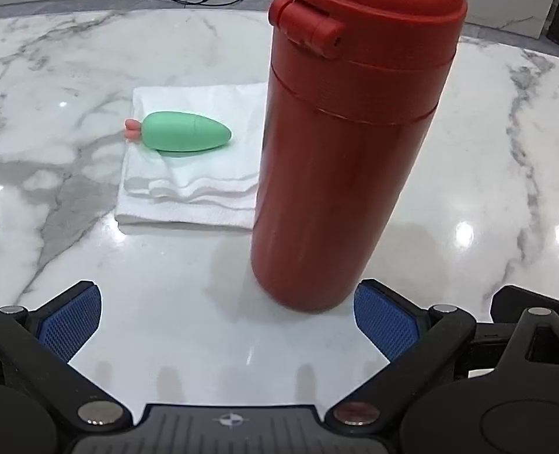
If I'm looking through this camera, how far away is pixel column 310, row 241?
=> 177 mm
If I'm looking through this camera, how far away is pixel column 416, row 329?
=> 104 mm
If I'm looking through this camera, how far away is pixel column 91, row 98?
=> 308 mm
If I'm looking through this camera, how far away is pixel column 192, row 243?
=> 242 mm
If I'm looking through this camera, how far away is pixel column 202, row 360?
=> 202 mm
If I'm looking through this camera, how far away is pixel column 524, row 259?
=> 259 mm
